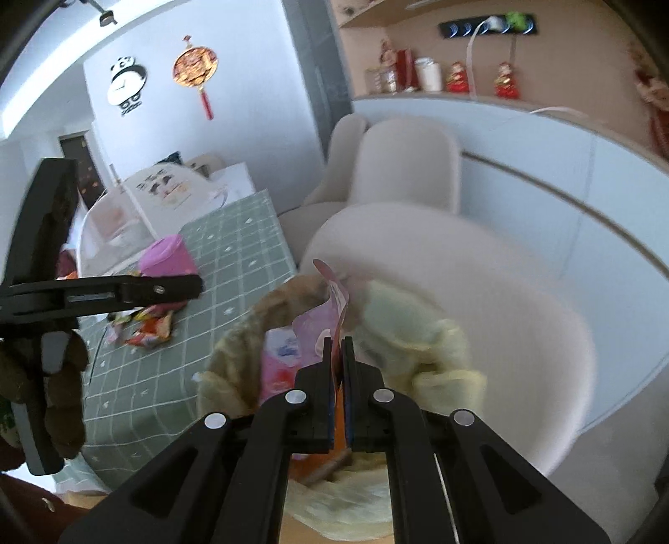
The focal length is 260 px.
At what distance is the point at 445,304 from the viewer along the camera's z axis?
0.674ft

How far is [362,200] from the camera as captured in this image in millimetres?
887

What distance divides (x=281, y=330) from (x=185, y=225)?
635mm

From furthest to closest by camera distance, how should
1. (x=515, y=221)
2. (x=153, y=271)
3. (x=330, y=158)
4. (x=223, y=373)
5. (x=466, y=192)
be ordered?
(x=330, y=158), (x=466, y=192), (x=515, y=221), (x=153, y=271), (x=223, y=373)

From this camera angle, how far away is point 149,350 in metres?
0.32

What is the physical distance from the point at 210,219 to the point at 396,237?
585mm

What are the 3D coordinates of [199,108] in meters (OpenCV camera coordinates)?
(-1.081, -1.385, 1.509)

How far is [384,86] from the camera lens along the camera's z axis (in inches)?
41.53

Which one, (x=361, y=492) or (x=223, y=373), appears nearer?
(x=361, y=492)

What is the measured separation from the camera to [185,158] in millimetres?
1708

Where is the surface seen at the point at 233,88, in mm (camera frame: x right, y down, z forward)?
(-808, -1544, 1523)

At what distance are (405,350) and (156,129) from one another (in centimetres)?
233.7

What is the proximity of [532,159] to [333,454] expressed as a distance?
2.400 feet

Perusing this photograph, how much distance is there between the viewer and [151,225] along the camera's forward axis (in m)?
0.60

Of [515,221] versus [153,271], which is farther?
[515,221]

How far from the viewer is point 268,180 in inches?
83.95

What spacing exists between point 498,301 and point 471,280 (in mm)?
29

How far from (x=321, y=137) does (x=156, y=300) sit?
7.042 feet

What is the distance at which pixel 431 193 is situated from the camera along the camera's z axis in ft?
2.25

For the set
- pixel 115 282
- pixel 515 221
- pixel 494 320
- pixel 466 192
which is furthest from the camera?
pixel 466 192

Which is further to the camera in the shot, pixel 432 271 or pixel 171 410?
pixel 171 410

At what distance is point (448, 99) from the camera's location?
610mm

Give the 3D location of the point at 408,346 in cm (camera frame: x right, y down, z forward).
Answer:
(6.3, 5.5, 21.1)
